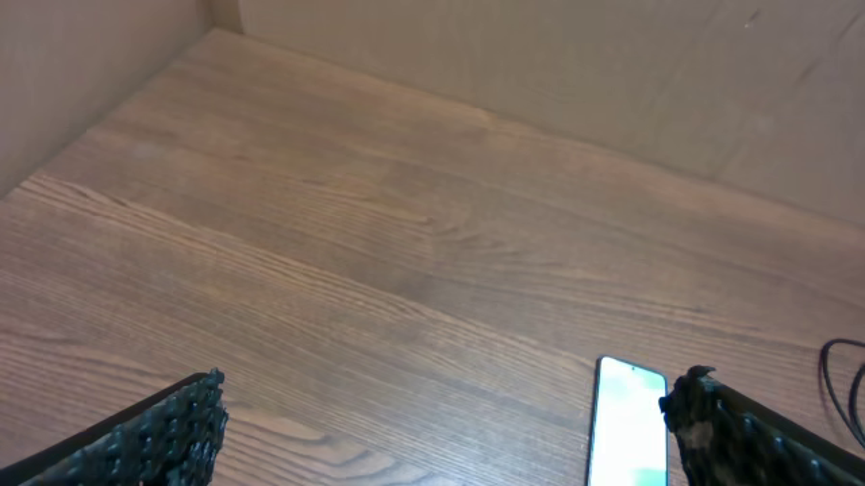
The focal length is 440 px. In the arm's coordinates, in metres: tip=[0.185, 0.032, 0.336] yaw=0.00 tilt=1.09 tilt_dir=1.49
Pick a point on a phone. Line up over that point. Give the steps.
Phone: pixel (629, 429)
Where the gripper would land: below the image
Offset right in the image ≈ 0.260 m
Offset up in the image ≈ 0.079 m
Image right, in the arm's axes = (cos(yaw), sin(yaw)) = (cos(0.00), sin(0.00)) = (1.000, 0.000)
Image up, in the arm's axes = (-sin(yaw), cos(yaw)) = (0.000, 1.000)
Move = offset right × image right + offset up × image up = 0.260 × (1.000, 0.000) + 0.079 × (0.000, 1.000) = (0.260, 0.079) m
Target = tip + move = (0.185, 0.032) + (0.260, 0.079) = (0.445, 0.111) m
Length of the move = √(0.260² + 0.079²) = 0.272 m
Lined up to begin with (within 0.02 m)? 0.272 ≥ 0.02, so no
